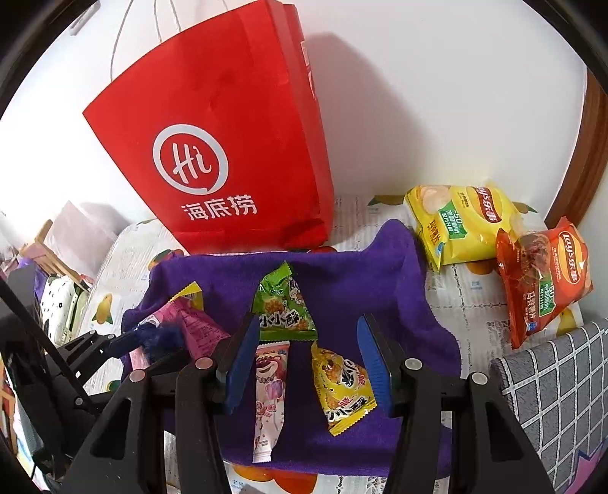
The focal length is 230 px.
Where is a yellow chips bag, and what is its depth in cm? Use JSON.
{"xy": [461, 222], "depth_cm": 21.4}
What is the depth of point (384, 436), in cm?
14.7
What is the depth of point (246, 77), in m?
0.122
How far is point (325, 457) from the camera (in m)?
0.137
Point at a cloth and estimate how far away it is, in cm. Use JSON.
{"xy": [380, 280], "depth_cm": 23.0}
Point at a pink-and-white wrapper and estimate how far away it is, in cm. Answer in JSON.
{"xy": [271, 355], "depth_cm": 20.5}
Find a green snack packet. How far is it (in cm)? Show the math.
Location: (279, 306)
Opposite edges: (264, 276), (290, 340)
Size in pixels = √((290 − 264)² + (340 − 276)²) = 69 px
True size ≈ 6.6 cm
Depth = focal length × true size / size in pixels = 230 × 6.6 / 69 = 22.0 cm
